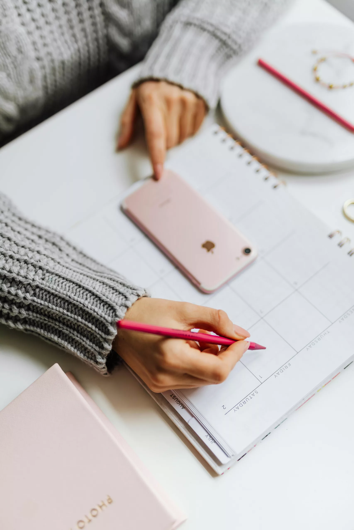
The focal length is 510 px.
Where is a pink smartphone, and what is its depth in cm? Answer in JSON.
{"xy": [189, 231], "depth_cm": 49.7}
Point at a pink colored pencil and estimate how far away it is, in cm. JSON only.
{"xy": [181, 334], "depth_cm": 41.3}
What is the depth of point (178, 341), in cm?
41.7
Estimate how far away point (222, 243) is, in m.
0.488
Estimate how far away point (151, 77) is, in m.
0.552
